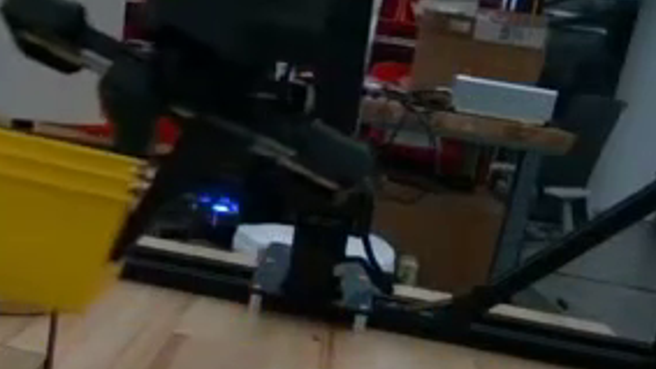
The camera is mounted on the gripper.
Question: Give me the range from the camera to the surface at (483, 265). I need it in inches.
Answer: Approximately 102.2 in

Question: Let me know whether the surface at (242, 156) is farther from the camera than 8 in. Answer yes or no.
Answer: Yes

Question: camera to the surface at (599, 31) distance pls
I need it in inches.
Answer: Approximately 194.8 in

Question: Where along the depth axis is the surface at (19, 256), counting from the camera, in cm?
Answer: Approximately 31.9 cm

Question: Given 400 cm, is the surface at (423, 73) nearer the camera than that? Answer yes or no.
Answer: Yes

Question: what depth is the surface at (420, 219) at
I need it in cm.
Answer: Approximately 259.4 cm

